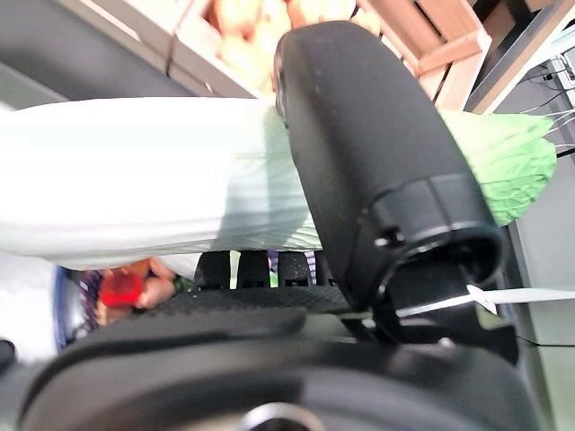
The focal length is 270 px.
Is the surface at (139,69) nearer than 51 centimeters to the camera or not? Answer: Yes
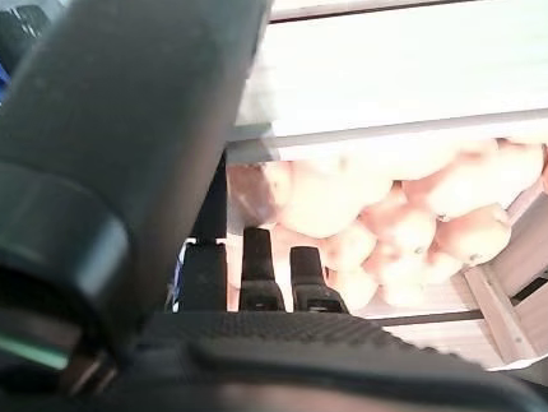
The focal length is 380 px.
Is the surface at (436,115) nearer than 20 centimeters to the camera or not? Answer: Yes
